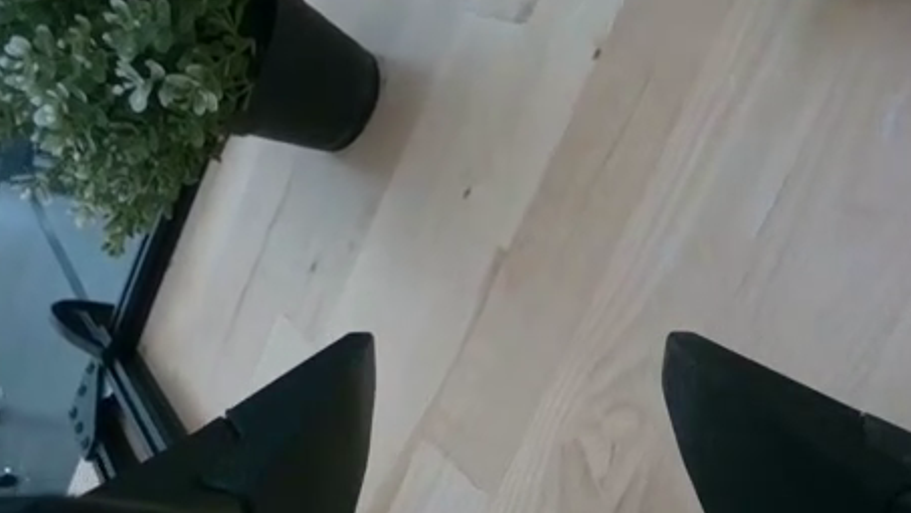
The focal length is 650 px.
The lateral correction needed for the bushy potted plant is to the left.
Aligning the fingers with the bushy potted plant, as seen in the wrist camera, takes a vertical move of 4.6 cm up.
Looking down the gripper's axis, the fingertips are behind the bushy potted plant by 14.5 cm.
